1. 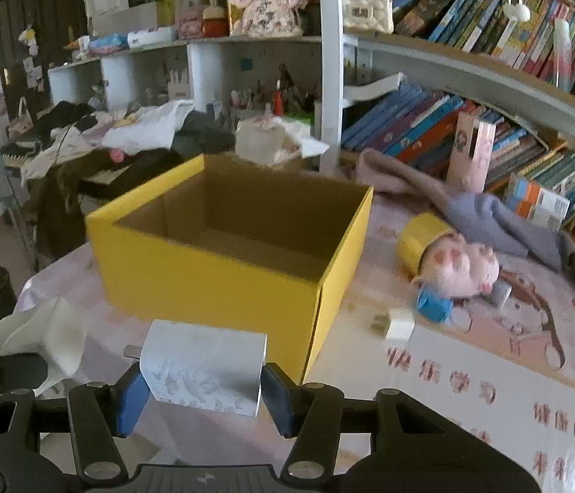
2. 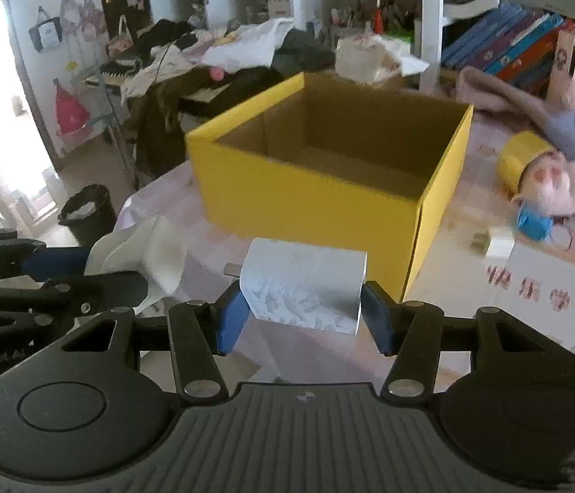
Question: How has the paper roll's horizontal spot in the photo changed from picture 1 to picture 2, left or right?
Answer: right

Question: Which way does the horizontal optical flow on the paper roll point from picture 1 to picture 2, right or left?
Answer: right

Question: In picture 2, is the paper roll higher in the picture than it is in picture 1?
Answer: yes

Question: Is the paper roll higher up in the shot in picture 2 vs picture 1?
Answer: yes

